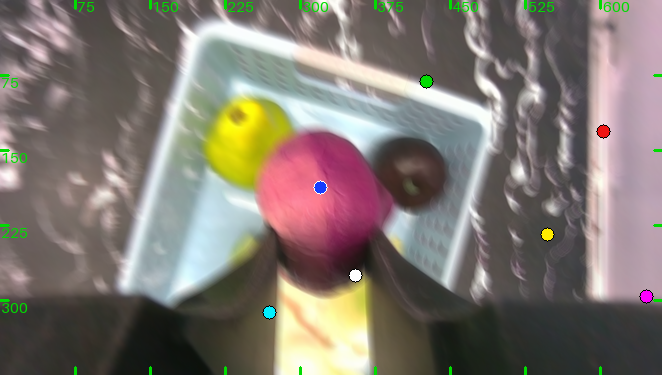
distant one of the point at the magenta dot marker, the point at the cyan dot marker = the point at the magenta dot marker
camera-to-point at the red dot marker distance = 32.7 centimetres
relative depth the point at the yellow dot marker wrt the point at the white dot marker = 19.2 centimetres
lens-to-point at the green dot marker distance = 31.1 centimetres
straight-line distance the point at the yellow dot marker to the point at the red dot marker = 11.5 centimetres
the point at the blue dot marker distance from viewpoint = 12.2 centimetres
